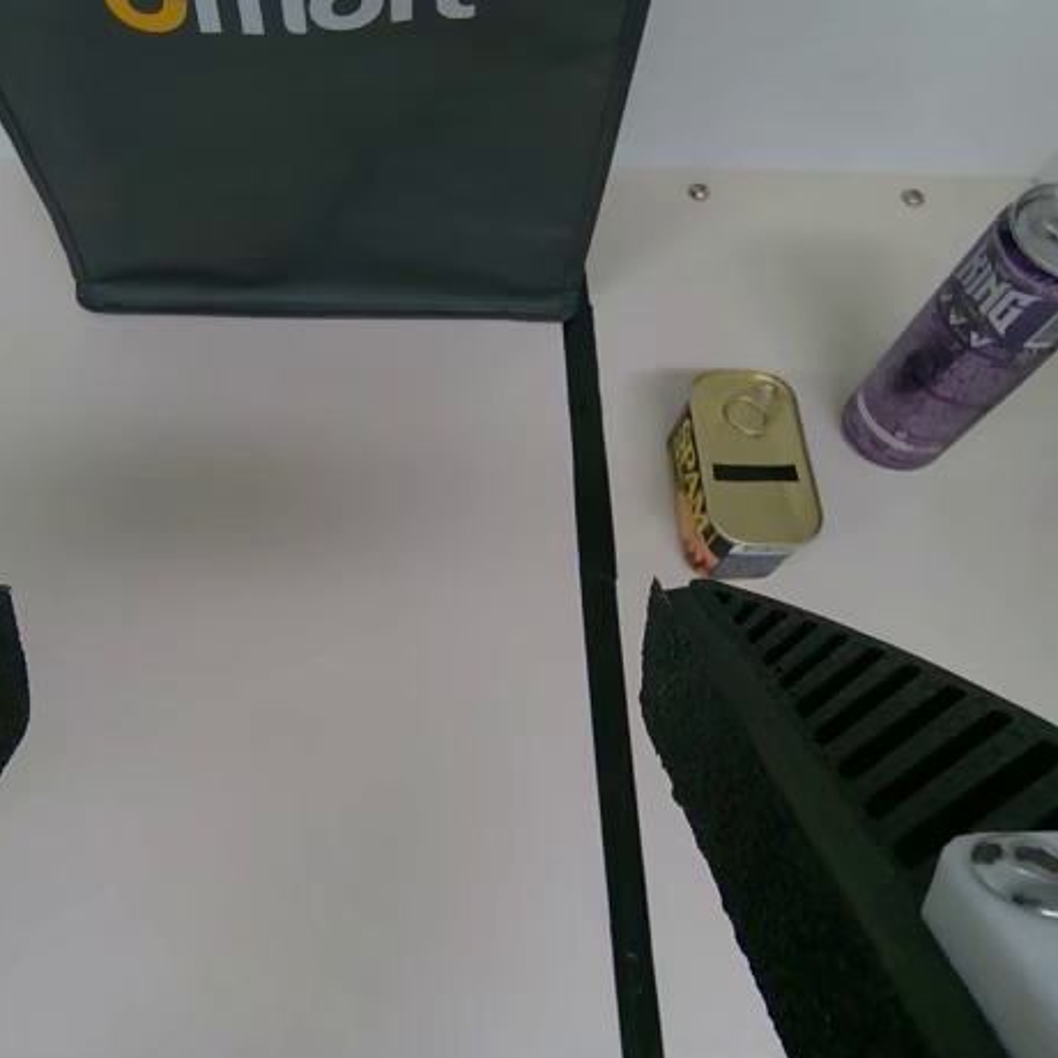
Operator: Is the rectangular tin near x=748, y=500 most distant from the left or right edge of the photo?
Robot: left
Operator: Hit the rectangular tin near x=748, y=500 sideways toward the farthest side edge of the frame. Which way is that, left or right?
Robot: left
